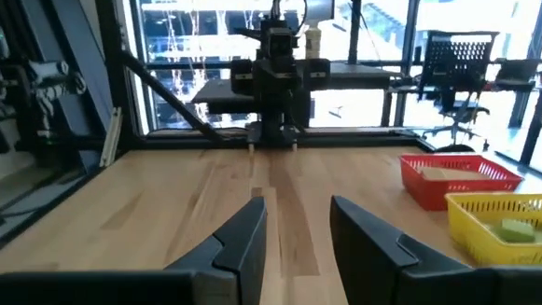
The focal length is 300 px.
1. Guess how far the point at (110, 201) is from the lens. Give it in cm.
50.9 centimeters
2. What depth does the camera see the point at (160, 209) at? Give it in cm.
48.2 centimeters
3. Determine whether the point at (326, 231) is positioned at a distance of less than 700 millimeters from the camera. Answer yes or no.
yes
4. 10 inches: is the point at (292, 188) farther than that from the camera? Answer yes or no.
yes
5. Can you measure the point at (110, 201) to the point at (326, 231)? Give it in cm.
36.3 centimeters
